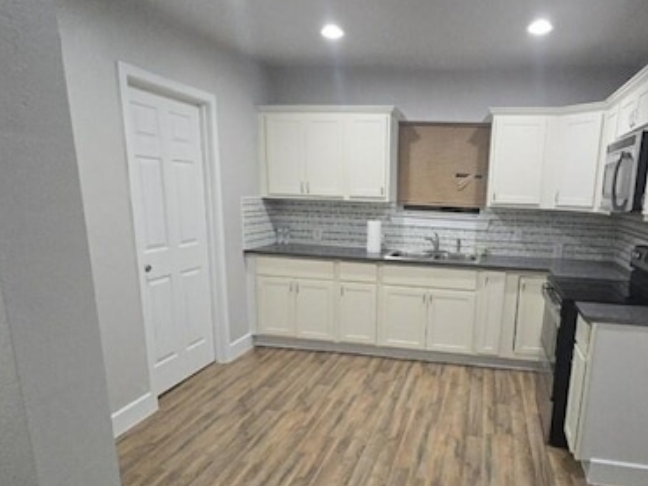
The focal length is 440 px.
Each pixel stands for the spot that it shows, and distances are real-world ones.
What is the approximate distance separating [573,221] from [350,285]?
214cm

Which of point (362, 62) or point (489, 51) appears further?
point (362, 62)

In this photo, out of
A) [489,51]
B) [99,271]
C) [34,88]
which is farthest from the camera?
[489,51]

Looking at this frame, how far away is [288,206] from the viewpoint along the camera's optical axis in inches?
184

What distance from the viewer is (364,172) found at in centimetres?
407

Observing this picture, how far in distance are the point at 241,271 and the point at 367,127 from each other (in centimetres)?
173

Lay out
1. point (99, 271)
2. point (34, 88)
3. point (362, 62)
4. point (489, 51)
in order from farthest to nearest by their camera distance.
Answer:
1. point (362, 62)
2. point (489, 51)
3. point (99, 271)
4. point (34, 88)

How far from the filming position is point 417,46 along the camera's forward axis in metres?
3.41

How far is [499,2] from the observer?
2.49 metres

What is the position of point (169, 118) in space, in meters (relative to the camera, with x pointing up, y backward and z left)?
(0.83, -3.41, 1.01)

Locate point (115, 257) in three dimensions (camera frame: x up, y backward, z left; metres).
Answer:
(-0.11, -2.88, 1.19)

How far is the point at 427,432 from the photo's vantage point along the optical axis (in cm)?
259

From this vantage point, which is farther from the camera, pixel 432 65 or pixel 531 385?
pixel 432 65

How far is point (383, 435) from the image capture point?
2.59 meters

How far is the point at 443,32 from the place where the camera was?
3054 mm

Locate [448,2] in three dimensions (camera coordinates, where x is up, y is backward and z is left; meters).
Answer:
(1.37, -2.58, -0.75)

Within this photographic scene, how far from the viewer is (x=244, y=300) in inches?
167

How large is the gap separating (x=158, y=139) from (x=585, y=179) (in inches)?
124

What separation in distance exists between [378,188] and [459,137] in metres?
0.93

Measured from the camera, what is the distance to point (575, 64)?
138 inches

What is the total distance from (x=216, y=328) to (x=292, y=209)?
144cm

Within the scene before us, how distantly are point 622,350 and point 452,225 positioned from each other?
7.87ft
